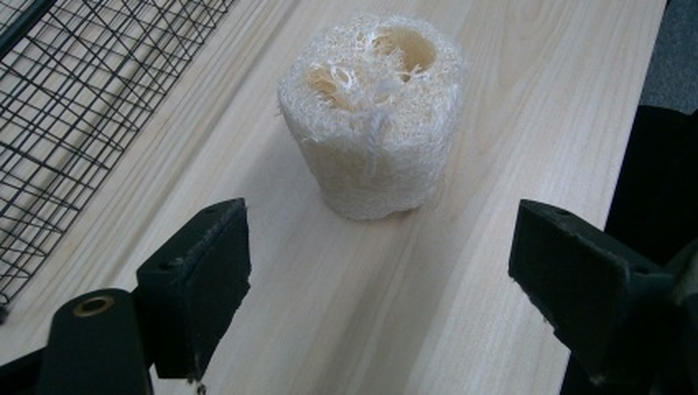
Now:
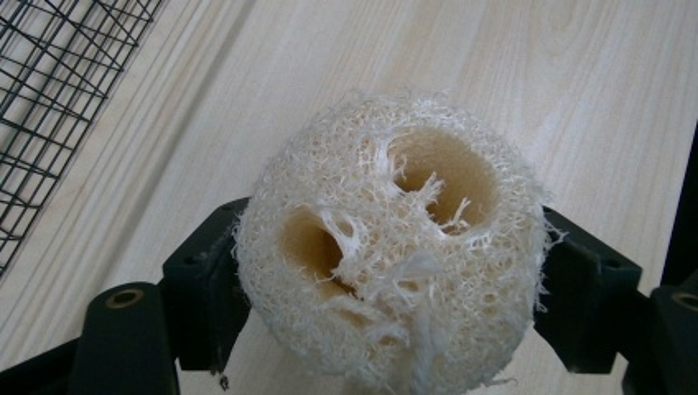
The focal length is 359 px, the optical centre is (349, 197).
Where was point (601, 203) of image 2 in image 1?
[561, 145]
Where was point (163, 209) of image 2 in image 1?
[223, 136]
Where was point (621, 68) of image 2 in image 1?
[580, 49]
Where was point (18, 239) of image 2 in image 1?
[121, 150]
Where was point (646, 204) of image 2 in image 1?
[599, 148]
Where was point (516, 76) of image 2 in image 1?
[494, 53]
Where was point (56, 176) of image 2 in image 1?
[151, 111]
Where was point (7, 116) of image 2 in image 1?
[121, 73]
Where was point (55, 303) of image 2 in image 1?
[140, 196]
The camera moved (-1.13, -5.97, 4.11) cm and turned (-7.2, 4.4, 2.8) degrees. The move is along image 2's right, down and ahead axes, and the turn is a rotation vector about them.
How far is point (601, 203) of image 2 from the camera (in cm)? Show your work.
In image 1: (561, 145)
Lens distortion: small
Without the rotation = (561, 145) rotated by (7.2, -4.4, -2.8) degrees = (527, 91)
Parallax in y = 91 − 203 = -112 px
Pixels from centre = 91 − 197 = -106 px
Depth = (focal length × move down − pixels from centre × move ahead) ÷ parallax = (359 × (-5.97) − (-106) × 4.11) ÷ (-112) = (-2143.23 − (-435.66)) ÷ (-112) = -1707.57 ÷ (-112) = 15.2 cm
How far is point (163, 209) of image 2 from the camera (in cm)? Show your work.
In image 1: (223, 136)
Lens distortion: small
Without the rotation = (223, 136) rotated by (7.2, -4.4, -2.8) degrees = (183, 93)
Parallax in y = 93 − 209 = -116 px
Pixels from centre = 93 − 197 = -104 px
Depth = (focal length × move down − pixels from centre × move ahead) ÷ parallax = (359 × (-5.97) − (-104) × 4.11) ÷ (-116) = (-2143.23 − (-427.44)) ÷ (-116) = -1715.79 ÷ (-116) = 14.8 cm
